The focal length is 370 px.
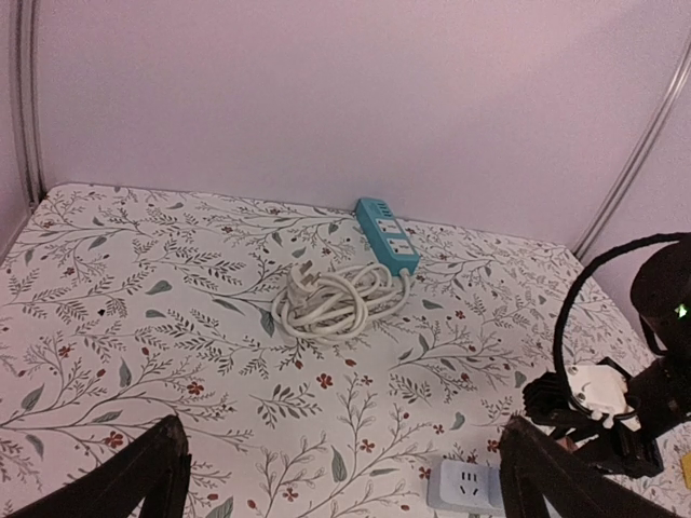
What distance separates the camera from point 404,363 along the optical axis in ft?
1.33

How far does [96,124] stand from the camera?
0.43 meters

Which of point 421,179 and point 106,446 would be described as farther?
point 421,179

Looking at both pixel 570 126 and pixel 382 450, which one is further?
pixel 570 126

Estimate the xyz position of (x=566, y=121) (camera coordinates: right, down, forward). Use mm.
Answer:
(433, -255, 591)

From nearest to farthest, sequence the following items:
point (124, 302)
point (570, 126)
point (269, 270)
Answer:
1. point (124, 302)
2. point (269, 270)
3. point (570, 126)

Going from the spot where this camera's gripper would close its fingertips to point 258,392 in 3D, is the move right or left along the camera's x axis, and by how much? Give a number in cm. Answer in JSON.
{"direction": "left", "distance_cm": 7.9}

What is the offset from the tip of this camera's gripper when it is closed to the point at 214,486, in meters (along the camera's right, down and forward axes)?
(-0.102, 0.133, 0.149)

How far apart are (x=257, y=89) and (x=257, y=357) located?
0.35 meters

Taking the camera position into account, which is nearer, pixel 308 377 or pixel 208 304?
pixel 308 377

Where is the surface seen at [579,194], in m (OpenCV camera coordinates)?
(0.552, -0.136, 0.731)

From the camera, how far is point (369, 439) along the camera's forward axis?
0.32m

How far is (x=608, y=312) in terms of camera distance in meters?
0.64

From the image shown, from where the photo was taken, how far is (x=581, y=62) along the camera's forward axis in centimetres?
51.1

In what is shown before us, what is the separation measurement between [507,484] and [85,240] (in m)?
0.50

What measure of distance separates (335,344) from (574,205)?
2.279 feet

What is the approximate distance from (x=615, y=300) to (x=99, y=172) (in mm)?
1109

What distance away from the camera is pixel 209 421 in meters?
0.29

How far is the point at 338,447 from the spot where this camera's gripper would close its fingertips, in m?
0.24

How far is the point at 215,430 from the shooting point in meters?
0.28

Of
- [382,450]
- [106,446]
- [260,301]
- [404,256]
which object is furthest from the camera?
[404,256]

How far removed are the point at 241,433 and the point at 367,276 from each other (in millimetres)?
280

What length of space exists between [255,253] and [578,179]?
69.8cm

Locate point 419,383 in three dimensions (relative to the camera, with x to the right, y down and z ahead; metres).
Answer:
(0.085, 0.144, 0.385)

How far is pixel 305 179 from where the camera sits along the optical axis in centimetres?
57.5

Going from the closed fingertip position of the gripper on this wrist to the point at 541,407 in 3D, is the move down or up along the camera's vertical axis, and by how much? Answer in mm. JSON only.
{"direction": "down", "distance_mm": 51}

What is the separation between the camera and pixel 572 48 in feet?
1.61
